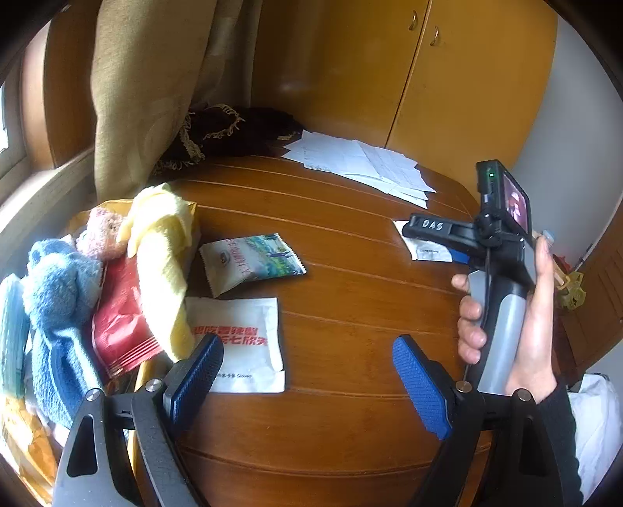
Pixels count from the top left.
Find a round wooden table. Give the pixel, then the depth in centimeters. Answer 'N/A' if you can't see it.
column 351, row 304, 22.3 cm
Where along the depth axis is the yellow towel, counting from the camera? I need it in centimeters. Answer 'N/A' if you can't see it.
11.7 cm
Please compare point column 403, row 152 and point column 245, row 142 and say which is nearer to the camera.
Point column 245, row 142
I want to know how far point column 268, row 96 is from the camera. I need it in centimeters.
51.1 cm
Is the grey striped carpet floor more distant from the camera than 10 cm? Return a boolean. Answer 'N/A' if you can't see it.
N/A
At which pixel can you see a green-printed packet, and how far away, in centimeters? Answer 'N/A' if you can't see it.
column 251, row 259, 21.2 cm
